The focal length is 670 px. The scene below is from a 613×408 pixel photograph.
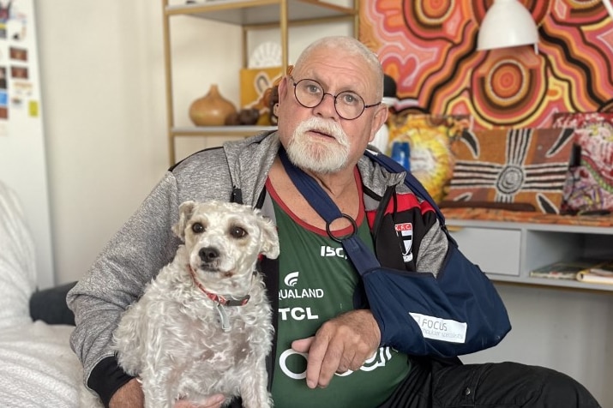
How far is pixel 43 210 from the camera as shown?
10.3ft

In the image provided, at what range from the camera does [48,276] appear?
320cm

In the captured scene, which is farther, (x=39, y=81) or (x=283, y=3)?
(x=39, y=81)

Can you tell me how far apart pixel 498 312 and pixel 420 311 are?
245 millimetres

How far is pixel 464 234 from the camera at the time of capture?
216 cm

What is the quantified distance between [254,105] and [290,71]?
3.82ft

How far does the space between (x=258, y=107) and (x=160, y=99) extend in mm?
609

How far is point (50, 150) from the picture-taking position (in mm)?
3365

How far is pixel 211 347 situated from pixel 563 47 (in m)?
1.73

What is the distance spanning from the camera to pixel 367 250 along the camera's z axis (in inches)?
57.8

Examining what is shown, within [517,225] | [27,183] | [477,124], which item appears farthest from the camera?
[27,183]

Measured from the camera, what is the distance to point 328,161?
1.49 meters

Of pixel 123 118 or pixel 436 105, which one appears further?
pixel 123 118

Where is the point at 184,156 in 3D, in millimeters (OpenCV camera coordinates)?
(-560, -219, 3086)

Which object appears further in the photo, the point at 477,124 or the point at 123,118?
the point at 123,118

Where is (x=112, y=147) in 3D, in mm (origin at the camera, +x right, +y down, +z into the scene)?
(-926, -273, 3207)

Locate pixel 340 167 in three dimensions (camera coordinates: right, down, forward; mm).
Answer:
(78, -83, 1526)

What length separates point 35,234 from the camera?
3.12 meters

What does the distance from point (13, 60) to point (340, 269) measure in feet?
7.01

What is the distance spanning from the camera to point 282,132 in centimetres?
155

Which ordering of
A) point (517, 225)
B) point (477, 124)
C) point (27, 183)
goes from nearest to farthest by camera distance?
point (517, 225) → point (477, 124) → point (27, 183)

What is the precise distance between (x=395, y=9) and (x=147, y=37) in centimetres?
117

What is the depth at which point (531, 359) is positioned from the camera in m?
2.59
